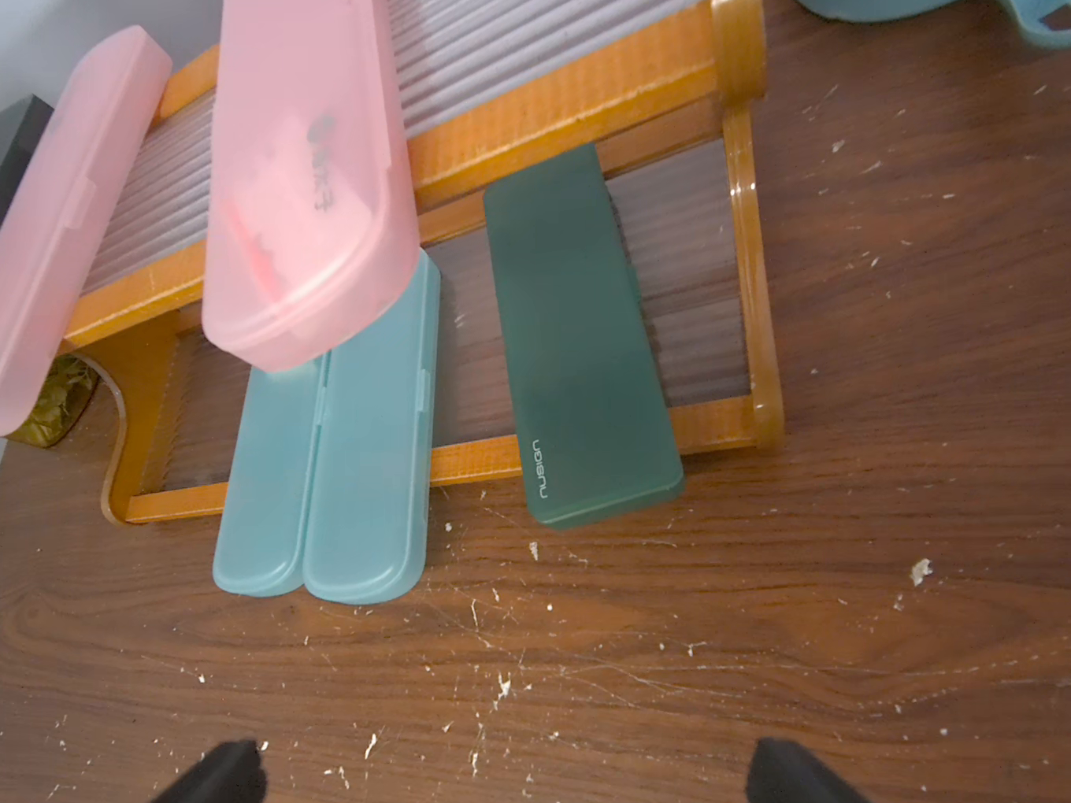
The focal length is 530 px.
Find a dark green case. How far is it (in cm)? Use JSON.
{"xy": [588, 399], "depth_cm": 24.5}
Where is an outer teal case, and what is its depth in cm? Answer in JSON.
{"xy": [368, 514], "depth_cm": 29.6}
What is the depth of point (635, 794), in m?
0.231
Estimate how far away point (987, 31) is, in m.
0.250
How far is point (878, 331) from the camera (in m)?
0.236
